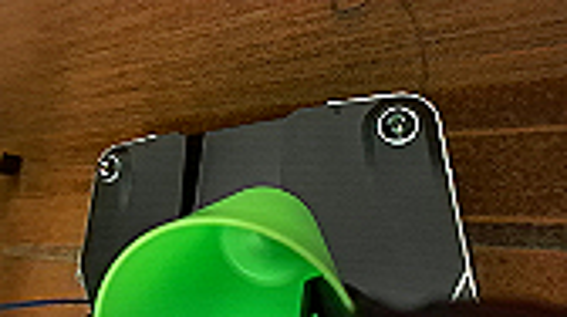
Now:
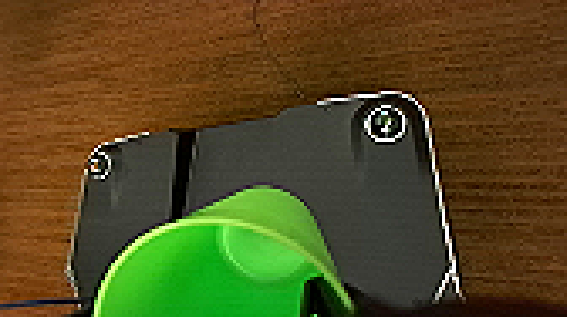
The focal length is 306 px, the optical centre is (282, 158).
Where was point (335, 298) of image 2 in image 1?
on the gripper
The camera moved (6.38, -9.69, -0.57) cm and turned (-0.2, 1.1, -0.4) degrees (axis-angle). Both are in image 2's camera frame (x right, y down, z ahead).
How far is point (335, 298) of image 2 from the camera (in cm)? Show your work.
Match in image 1: it moves with the camera, so can't triangulate
Depth ≈ 9.8 cm
